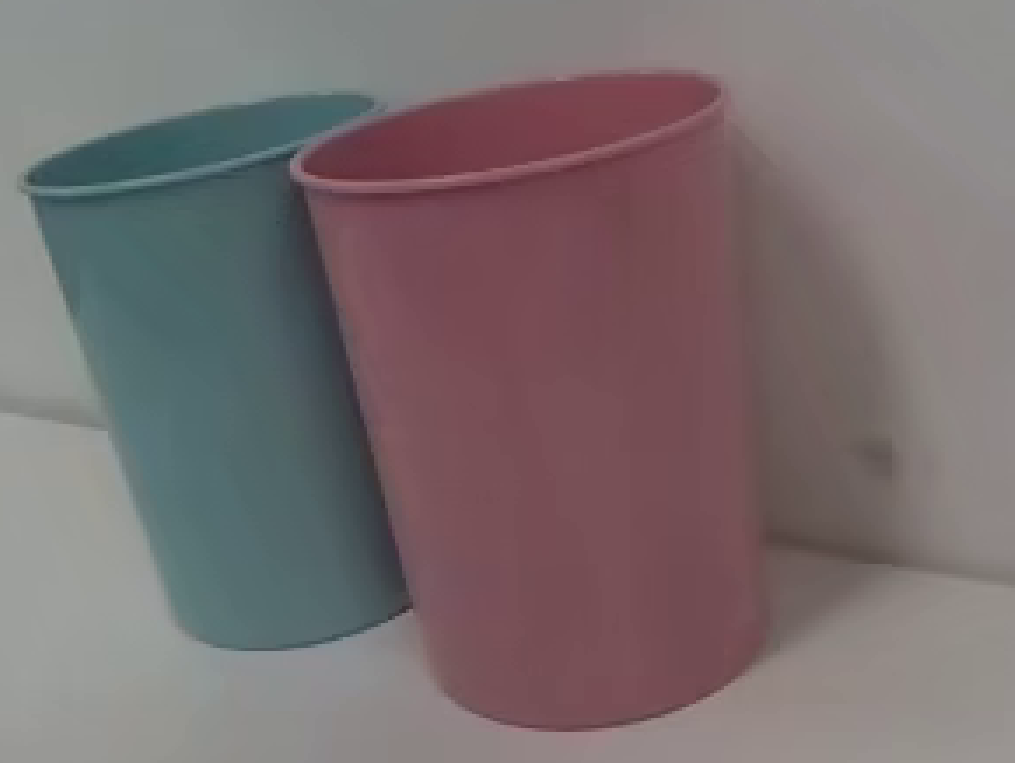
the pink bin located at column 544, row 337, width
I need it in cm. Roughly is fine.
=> 14 cm
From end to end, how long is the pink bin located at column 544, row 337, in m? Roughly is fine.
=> 0.26 m
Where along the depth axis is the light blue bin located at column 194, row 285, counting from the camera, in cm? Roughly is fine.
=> 56 cm
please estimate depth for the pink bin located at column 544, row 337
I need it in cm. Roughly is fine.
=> 47 cm
